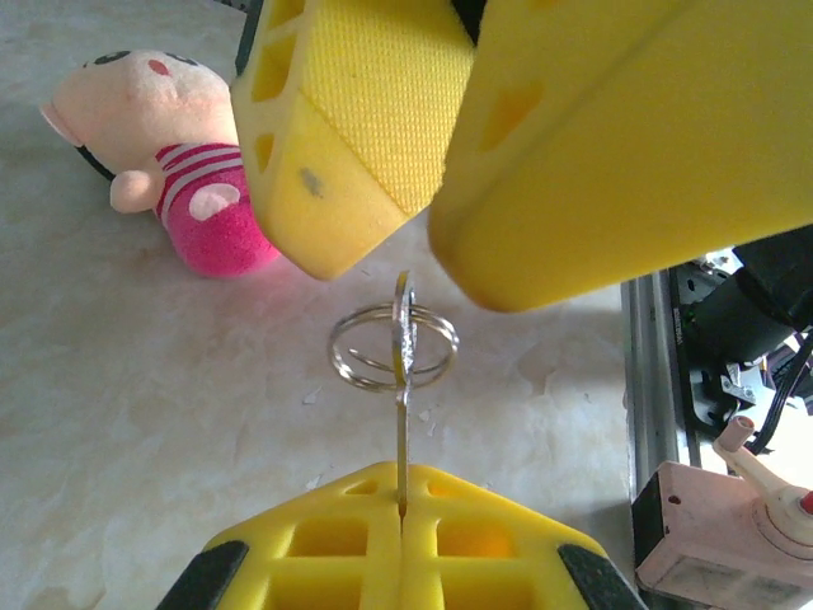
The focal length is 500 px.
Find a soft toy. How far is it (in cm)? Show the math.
Location: (147, 115)
Edge pixels: (102, 56), (261, 266)
Span in the image = √((261 - 102)² + (266 - 56)²) = 263 px
Actual span ≈ 16.7 cm
Depth = focal length × actual span / span in the image = 500 × 16.7 / 263 = 31.7 cm
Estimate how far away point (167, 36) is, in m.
0.515
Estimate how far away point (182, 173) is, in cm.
30.5
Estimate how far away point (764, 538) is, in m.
0.246
